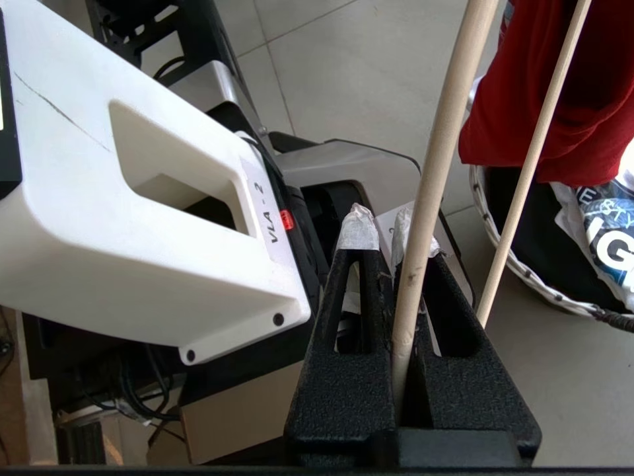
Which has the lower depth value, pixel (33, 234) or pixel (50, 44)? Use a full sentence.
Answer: Out of pixel (33, 234) and pixel (50, 44), closest to the camera is pixel (33, 234).
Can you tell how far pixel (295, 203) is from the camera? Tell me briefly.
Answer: Looking through the camera, pixel (295, 203) is about 51.7 centimetres away.
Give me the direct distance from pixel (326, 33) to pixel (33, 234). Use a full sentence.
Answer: Measured in 3D, the distance from pixel (326, 33) to pixel (33, 234) is 106.7 centimetres.
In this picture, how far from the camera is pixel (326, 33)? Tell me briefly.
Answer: Measured from the camera, pixel (326, 33) is 109.7 centimetres away.
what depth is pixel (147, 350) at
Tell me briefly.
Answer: The picture puts pixel (147, 350) at a depth of 39.7 centimetres.
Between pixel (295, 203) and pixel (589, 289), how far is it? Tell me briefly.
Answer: The Euclidean distance from pixel (589, 289) to pixel (295, 203) measures 36.4 centimetres.
